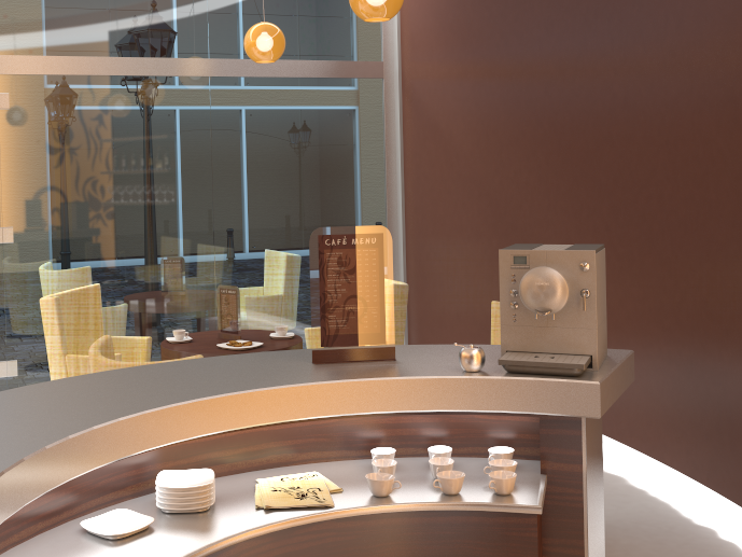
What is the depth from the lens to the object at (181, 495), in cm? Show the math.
Edges: (156, 499), (215, 495)
Real size parallel to the image plane ≈ 15.4 cm
Size in pixels = √((215 − 156)² + (499 − 495)²) = 59 px
Focal length ≈ 960 px
Distance = focal length × real size / size in pixels = 960 × 15.4 / 59 = 250.6 cm
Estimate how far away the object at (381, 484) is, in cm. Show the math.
Edges: (368, 484), (400, 484)
Real size parallel to the image plane ≈ 8.6 cm
Size in pixels = 400 − 368 = 32 px
Distance = focal length × real size / size in pixels = 960 × 8.6 / 32 = 258.0 cm
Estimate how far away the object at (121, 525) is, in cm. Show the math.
Edges: (80, 524), (153, 519)
Real size parallel to the image plane ≈ 18.0 cm
Size in pixels = √((153 − 80)² + (524 − 519)²) = 73 px
Distance = focal length × real size / size in pixels = 960 × 18.0 / 73 = 236.7 cm
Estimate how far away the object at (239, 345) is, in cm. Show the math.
Edges: (216, 345), (262, 344)
Real size parallel to the image plane ≈ 27.4 cm
Size in pixels = √((262 − 216)² + (345 − 344)²) = 46 px
Distance = focal length × real size / size in pixels = 960 × 27.4 / 46 = 571.8 cm
